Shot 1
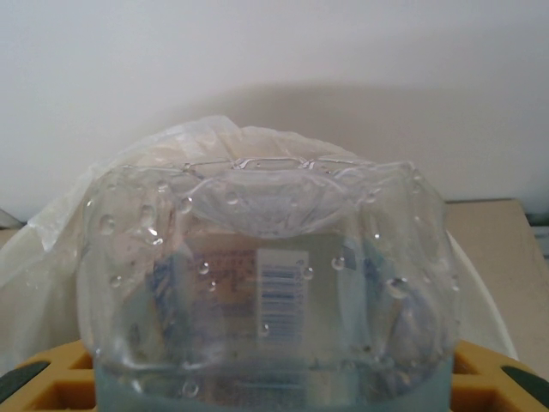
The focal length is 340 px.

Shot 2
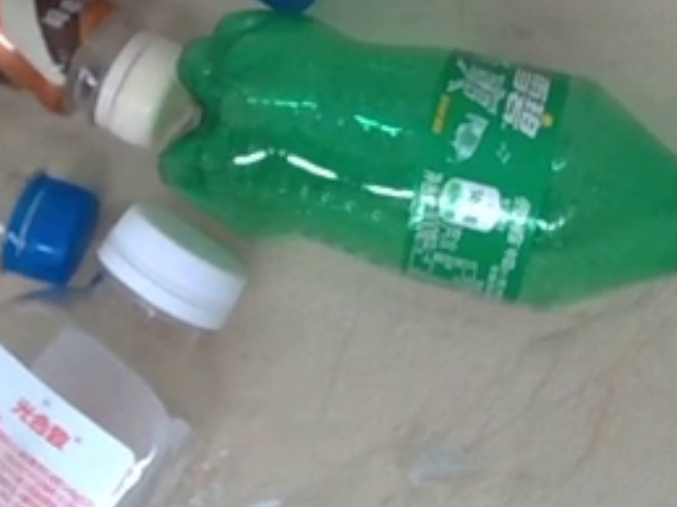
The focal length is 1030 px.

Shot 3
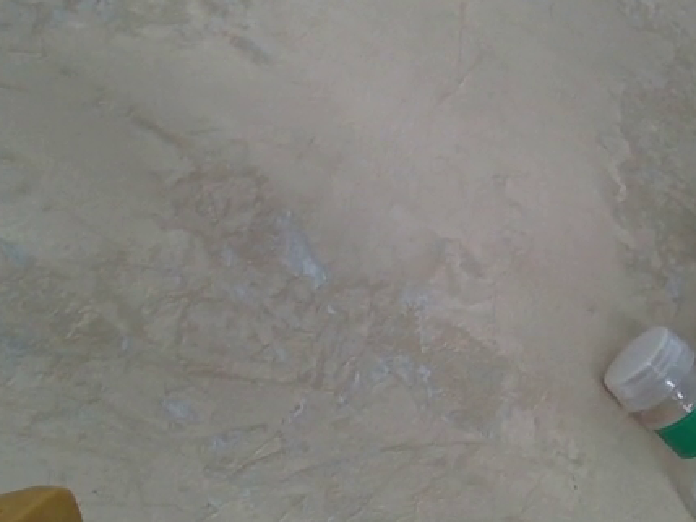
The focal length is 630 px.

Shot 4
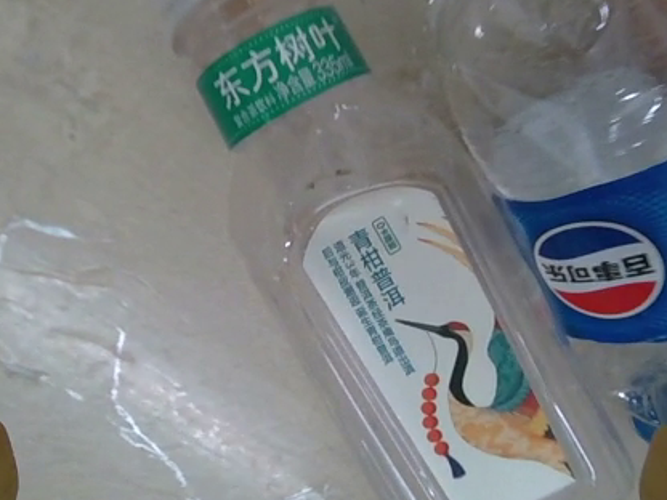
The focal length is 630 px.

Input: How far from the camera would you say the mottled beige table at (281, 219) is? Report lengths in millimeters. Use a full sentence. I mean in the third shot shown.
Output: As far as I can tell, the mottled beige table at (281, 219) is 262 millimeters from the camera.
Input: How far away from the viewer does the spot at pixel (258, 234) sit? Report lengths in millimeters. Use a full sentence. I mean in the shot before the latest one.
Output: The spot at pixel (258, 234) lies at roughly 256 millimeters from the camera.
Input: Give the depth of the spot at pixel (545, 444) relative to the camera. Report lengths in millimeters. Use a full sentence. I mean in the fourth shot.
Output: Relative to the camera, the spot at pixel (545, 444) sits at a depth of 137 millimeters.
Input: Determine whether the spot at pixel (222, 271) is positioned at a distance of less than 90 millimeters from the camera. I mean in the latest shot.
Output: No
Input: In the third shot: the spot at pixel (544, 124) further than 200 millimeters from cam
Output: Yes
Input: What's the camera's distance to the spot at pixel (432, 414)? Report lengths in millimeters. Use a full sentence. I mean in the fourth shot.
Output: From where the picture was taken, the spot at pixel (432, 414) is about 137 millimeters away.
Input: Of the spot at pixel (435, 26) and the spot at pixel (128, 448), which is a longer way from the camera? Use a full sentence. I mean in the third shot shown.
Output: Between the spot at pixel (435, 26) and the spot at pixel (128, 448), the object deeper in the scene is the spot at pixel (435, 26).
